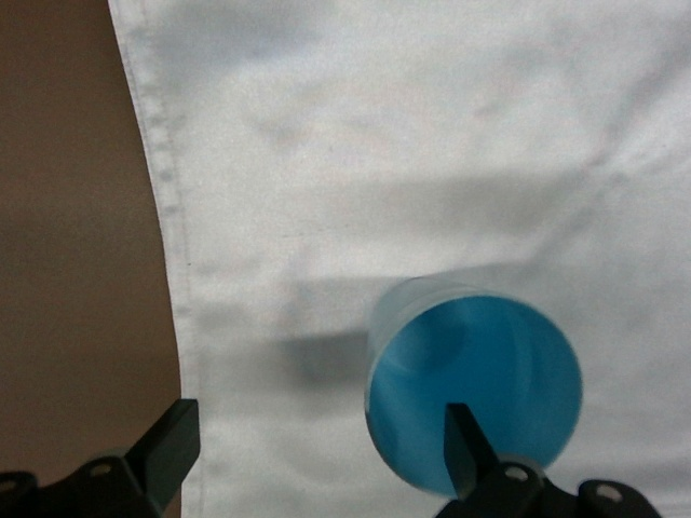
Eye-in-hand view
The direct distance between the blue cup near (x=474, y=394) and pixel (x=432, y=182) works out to 10.7 cm.
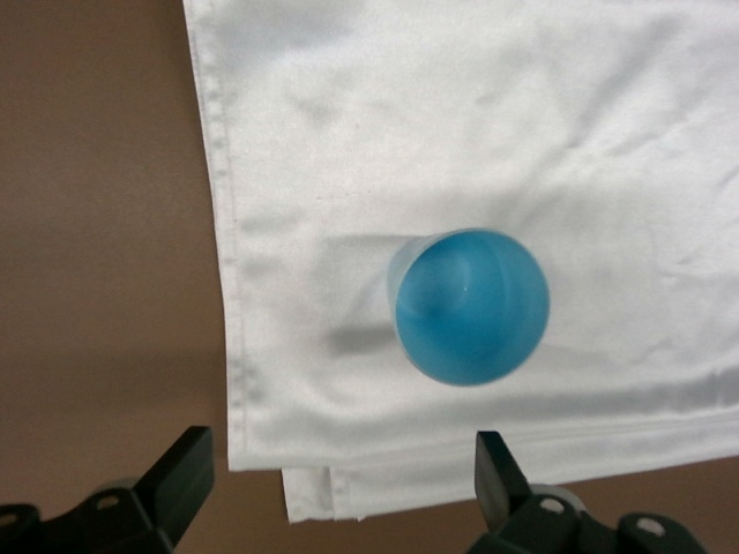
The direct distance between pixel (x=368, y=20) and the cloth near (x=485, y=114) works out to 8.9 cm.
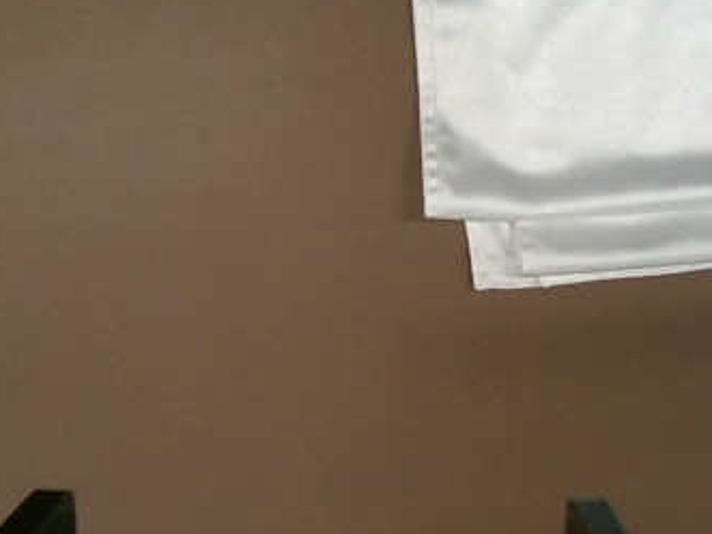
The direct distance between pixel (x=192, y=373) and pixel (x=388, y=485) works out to 16.0 cm.
